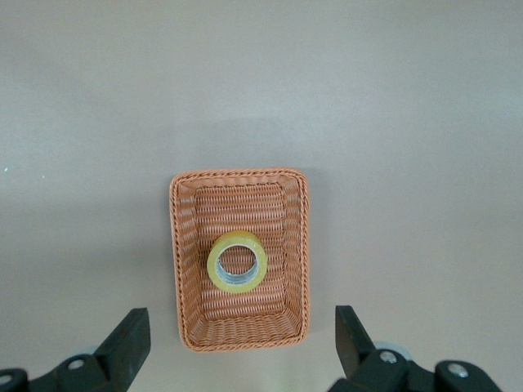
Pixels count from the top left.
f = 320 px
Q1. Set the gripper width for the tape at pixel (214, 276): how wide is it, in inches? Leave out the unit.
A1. 4.4

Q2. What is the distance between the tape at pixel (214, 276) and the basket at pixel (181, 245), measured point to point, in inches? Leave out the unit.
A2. 3.3

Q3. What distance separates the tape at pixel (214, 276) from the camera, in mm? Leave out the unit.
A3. 584

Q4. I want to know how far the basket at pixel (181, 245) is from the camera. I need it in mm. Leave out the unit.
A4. 565

